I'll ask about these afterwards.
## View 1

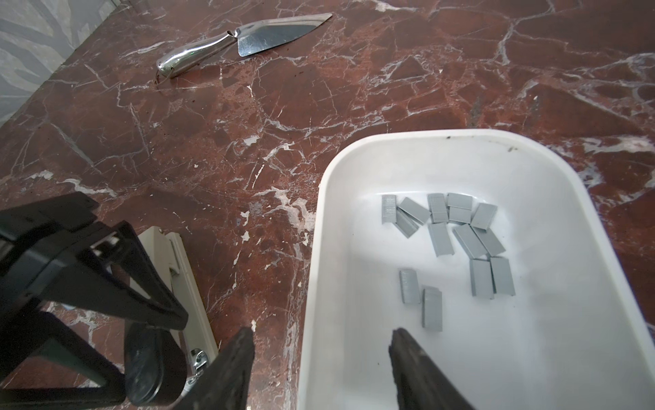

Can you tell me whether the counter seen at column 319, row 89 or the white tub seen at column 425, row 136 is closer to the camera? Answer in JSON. {"answer": "white tub"}
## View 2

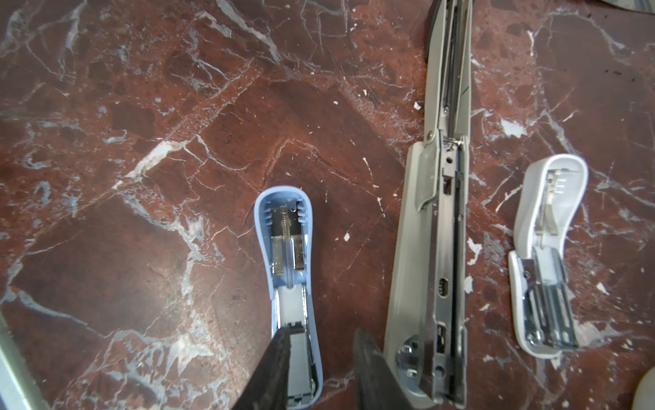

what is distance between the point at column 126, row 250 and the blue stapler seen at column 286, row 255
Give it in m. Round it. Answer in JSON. {"answer_m": 0.10}
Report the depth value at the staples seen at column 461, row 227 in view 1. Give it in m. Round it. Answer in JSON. {"answer_m": 0.20}
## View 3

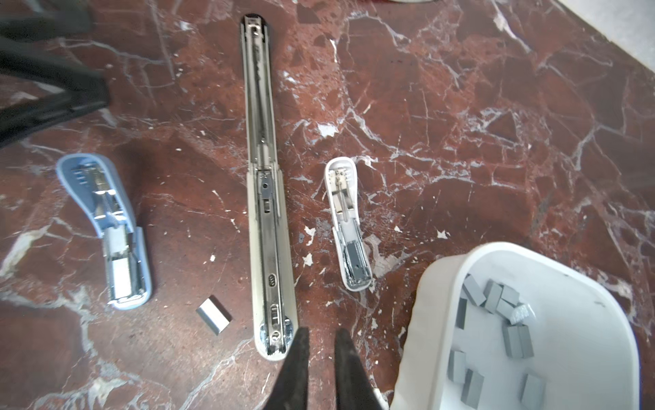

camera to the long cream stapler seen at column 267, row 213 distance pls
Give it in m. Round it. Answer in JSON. {"answer_m": 0.19}
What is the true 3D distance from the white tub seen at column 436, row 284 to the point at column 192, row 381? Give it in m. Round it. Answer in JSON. {"answer_m": 0.21}
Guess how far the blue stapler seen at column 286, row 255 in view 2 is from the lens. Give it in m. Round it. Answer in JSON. {"answer_m": 0.13}
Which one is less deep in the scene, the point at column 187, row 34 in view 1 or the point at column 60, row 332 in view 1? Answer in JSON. {"answer": "point at column 60, row 332 in view 1"}
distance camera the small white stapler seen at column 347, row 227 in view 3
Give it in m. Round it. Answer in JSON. {"answer_m": 0.21}
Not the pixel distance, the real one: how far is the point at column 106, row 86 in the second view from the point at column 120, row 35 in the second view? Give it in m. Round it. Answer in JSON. {"answer_m": 0.04}
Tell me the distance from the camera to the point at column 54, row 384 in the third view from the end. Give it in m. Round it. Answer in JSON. {"answer_m": 0.22}
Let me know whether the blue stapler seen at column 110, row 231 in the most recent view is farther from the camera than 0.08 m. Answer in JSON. {"answer": true}
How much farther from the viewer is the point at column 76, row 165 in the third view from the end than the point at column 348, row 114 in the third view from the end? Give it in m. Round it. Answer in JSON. {"answer_m": 0.06}
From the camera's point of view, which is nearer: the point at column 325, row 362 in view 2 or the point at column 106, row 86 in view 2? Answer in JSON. {"answer": "point at column 325, row 362 in view 2"}
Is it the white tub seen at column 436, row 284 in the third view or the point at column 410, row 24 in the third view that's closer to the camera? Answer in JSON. {"answer": "white tub seen at column 436, row 284 in the third view"}
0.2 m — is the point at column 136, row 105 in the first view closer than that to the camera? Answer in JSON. {"answer": false}
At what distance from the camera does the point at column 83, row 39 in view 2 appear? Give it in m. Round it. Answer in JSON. {"answer_m": 0.18}
